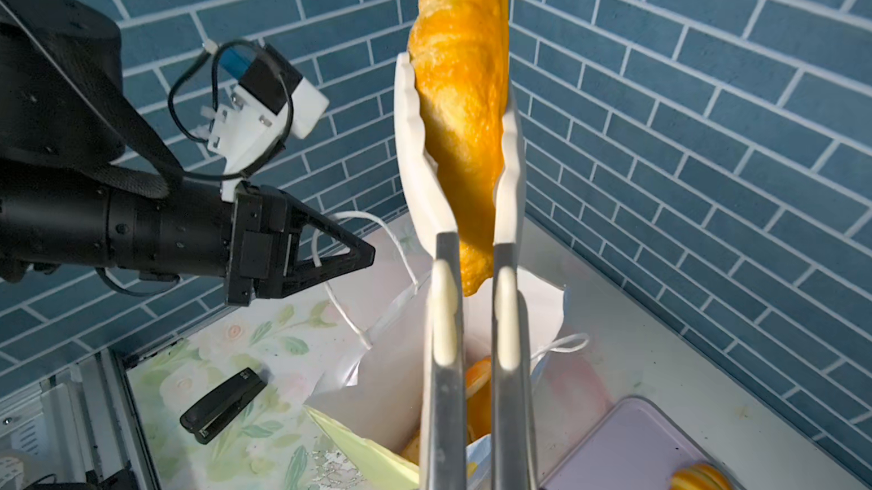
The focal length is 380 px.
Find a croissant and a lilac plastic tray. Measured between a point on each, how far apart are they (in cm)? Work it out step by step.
Croissant: at (458, 43), depth ≈ 13.3 cm
Lilac plastic tray: at (608, 485), depth ≈ 50.7 cm
Offset across the image ≈ 37.0 cm
Depth offset = 50.7 - 13.3 = 37.4 cm
Straight-line distance = √(offset across the image² + depth offset²) = √(37.0² + 37.4²) = 52.6 cm
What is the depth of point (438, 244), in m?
0.104
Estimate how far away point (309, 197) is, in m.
0.701
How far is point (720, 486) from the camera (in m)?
0.469
